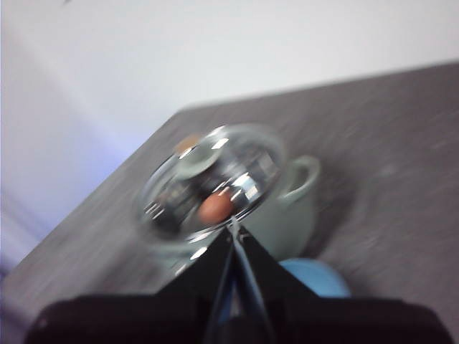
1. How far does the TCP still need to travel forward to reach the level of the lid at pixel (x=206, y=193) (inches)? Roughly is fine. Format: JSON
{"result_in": 15}
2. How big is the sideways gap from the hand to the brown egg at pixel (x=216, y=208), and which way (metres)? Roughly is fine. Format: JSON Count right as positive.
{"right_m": -0.03}
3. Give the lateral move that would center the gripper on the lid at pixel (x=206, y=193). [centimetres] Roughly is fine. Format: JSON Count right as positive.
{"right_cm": -5}
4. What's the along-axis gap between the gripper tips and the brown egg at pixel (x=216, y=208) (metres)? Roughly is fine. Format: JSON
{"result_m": 0.32}
